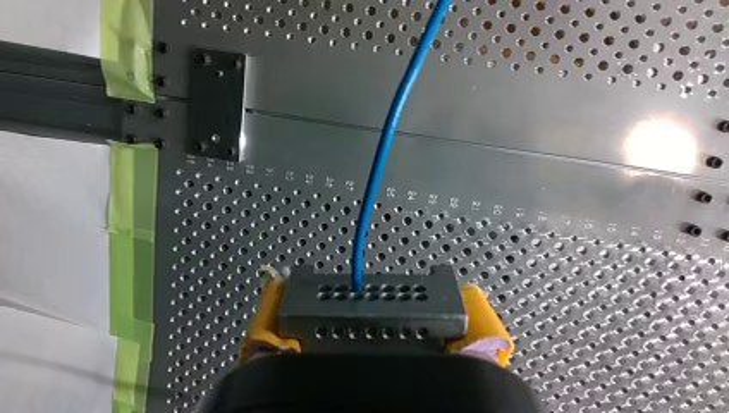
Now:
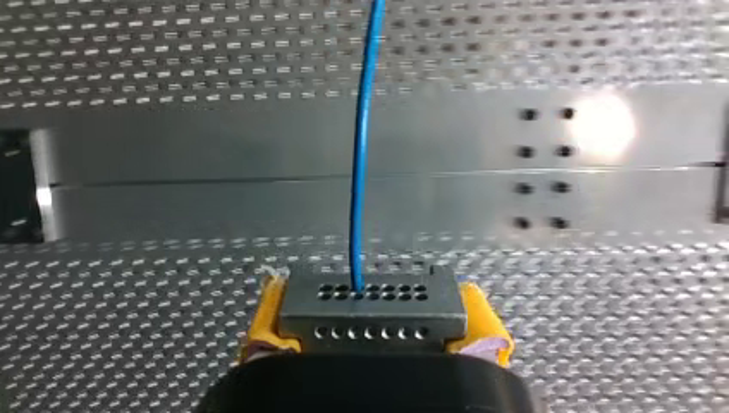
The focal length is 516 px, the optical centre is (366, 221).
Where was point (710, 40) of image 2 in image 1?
out of view
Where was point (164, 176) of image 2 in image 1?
[358, 119]
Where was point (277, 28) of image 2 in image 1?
out of view
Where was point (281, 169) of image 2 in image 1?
[470, 131]
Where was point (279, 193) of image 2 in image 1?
[463, 153]
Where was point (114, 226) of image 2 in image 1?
[302, 157]
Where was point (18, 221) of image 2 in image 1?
[216, 137]
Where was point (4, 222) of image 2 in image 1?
[203, 136]
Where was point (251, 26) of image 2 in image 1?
out of view
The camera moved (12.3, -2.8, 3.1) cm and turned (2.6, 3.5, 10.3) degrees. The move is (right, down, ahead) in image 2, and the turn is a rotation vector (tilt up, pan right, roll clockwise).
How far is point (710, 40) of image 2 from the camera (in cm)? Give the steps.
In image 1: out of view, so can't triangulate
Estimated depth ≈ 40.1 cm
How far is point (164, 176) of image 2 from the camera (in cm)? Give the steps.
In image 1: (358, 119)
Lens distortion: small
Corrected for the turn = (358, 119) rotated by (-2.6, -3.5, -10.3) degrees = (311, 149)
Disparity in x = 311 - 164 = 147 px
Pixels from centre = 311 - 366 = -55 px
Depth = (focal length × move right - pixels from centre × move ahead) / disparity = (516 × 12.3 - (-55) × 3.1) / 147 = (6346.8 - (-170.5)) / 147 = 6517.3 / 147 = 44.3 cm
